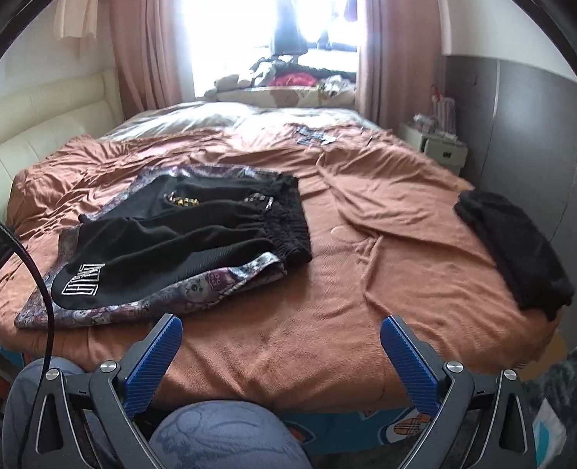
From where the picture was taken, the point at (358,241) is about 36.3 cm away.
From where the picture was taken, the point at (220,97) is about 152.3 cm away.
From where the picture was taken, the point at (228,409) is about 15.3 cm away.
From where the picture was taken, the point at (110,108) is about 130.0 cm away.
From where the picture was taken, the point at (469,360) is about 19.7 cm away.
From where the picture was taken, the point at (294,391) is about 18.6 cm away.
